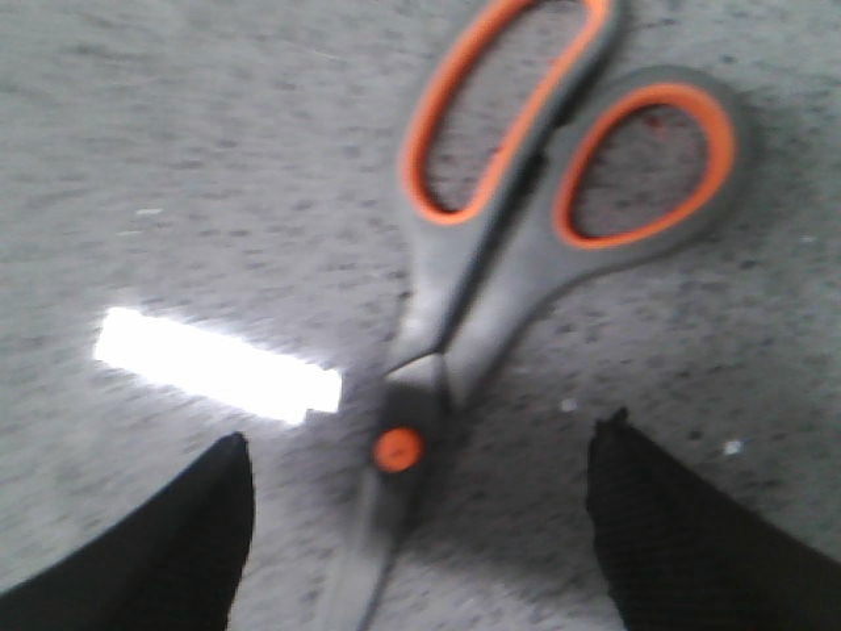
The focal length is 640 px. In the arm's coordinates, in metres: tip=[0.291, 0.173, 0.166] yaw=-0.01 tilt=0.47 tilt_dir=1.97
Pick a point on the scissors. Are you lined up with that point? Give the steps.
Scissors: pixel (480, 279)
Going straight down, the gripper lands at: (462, 441)
Gap right in the image ~ 0.008 m
Gap up in the image ~ 0.039 m
Image right, in the arm's axes = (cos(yaw), sin(yaw)) = (cos(-0.01), sin(-0.01)) = (1.000, -0.010)
Image up, in the arm's axes = (-sin(yaw), cos(yaw)) = (0.010, 1.000)
Move = gap right * image right + gap up * image up = 0.008 * (1.000, -0.010) + 0.039 * (0.010, 1.000) = (0.008, 0.039) m
New position = tip + move = (0.291, 0.173) + (0.008, 0.039) = (0.299, 0.212) m
Length of the move = sqrt(0.008**2 + 0.039**2) = 0.040 m
Lined up (within 0.02 m)? 0.040 >= 0.02, so no
